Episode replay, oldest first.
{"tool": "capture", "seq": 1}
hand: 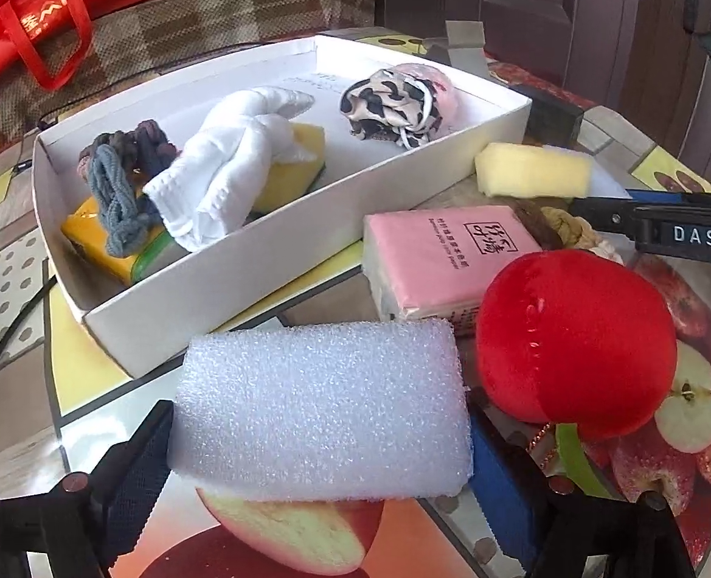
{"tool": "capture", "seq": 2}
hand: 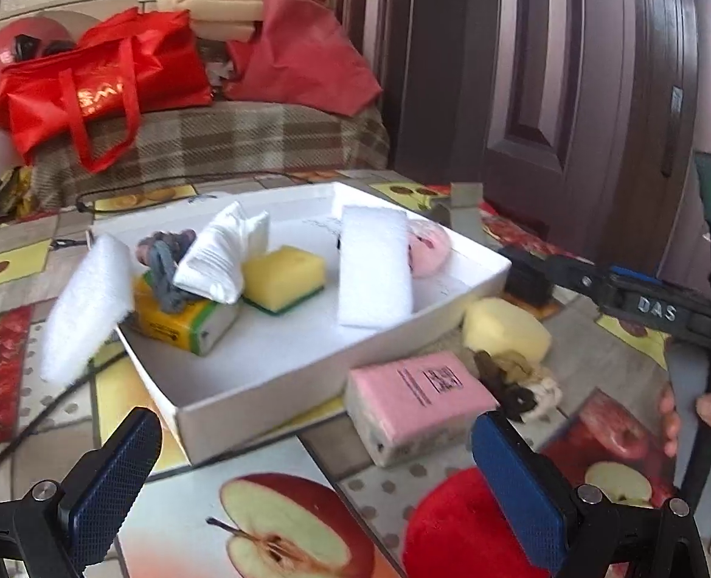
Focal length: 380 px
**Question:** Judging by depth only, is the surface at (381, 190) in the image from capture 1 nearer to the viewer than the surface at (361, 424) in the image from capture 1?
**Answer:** no

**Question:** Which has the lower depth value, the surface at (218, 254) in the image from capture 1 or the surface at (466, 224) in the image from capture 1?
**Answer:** the surface at (218, 254) in the image from capture 1

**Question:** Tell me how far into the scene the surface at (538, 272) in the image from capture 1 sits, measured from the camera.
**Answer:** 8.8 centimetres

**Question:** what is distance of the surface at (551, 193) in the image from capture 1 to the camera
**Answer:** 18.3 centimetres

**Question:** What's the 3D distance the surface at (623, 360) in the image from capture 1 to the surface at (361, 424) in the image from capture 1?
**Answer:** 7.1 centimetres

